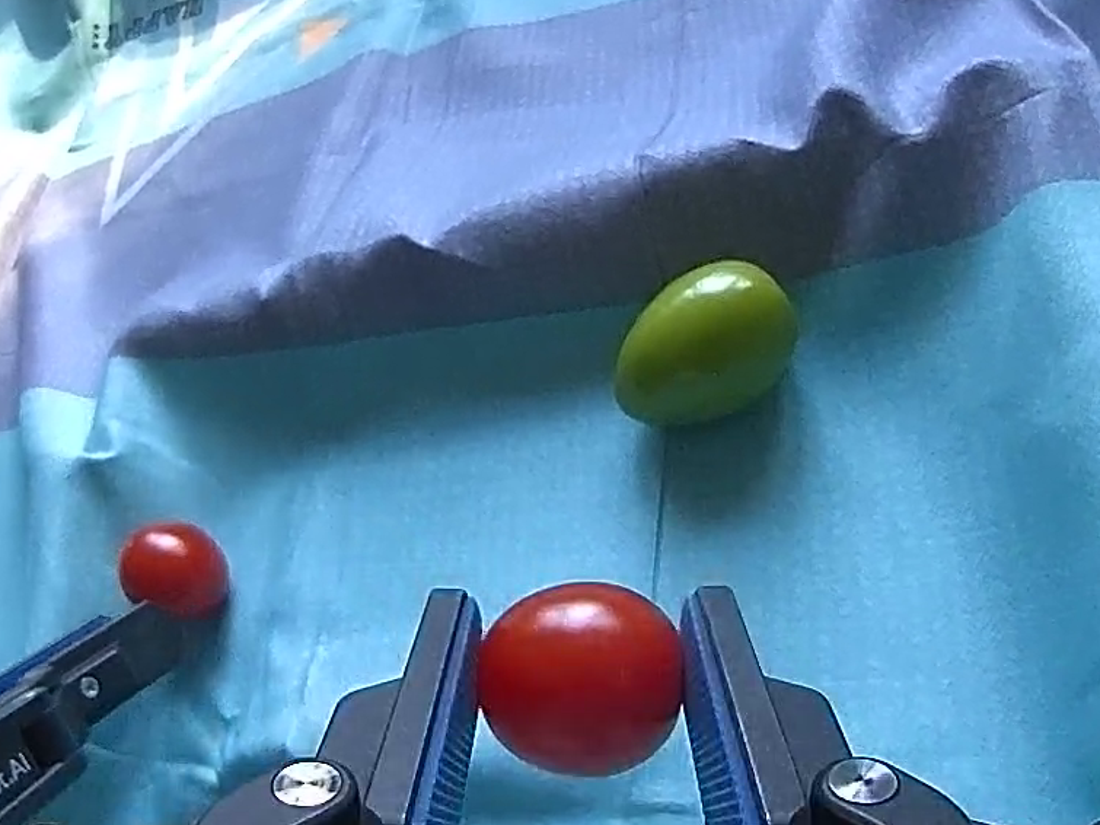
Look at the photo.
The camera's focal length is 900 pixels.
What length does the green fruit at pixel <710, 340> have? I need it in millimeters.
Roughly 45 mm.

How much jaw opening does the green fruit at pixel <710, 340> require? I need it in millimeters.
My estimate is 32 mm.

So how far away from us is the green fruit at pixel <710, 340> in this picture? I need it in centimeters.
19.6 cm.

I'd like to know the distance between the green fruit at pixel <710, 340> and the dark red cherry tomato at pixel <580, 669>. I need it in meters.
Estimated: 0.105 m.

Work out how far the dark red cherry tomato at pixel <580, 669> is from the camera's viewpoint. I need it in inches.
Roughly 4.2 in from the viewpoint.

